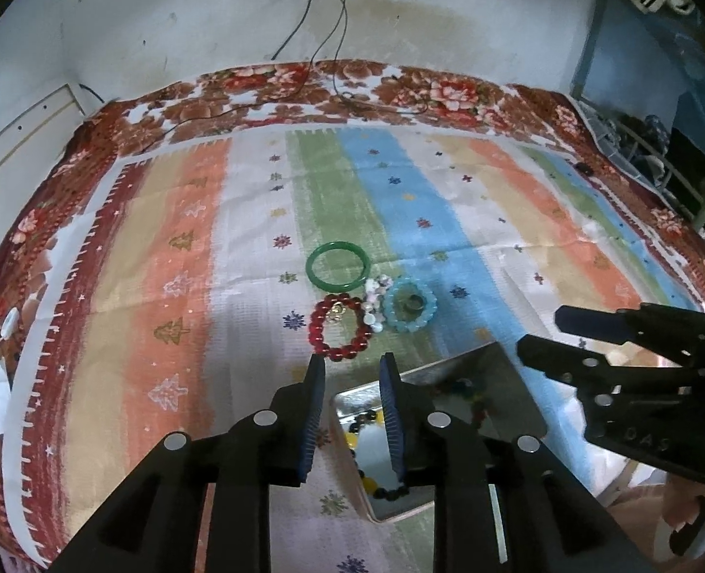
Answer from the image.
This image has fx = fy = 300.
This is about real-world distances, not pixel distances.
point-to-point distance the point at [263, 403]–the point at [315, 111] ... 697 mm
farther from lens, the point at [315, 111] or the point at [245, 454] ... the point at [315, 111]
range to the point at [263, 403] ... 233 mm
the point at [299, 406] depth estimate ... 86 mm
